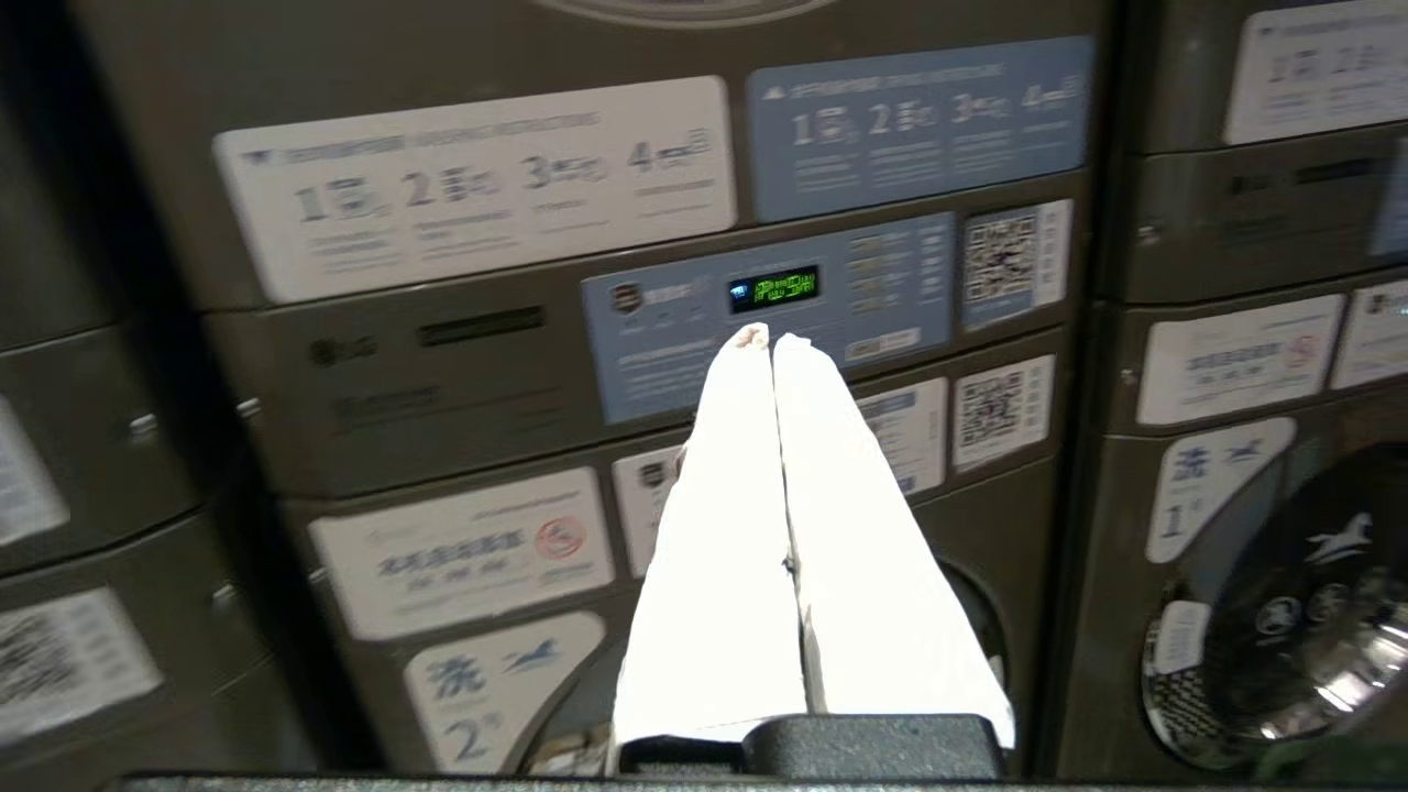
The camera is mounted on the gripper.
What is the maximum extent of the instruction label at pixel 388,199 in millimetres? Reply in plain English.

Estimated 291mm.

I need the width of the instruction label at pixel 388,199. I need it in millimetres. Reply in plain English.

Around 96mm, I'd say.

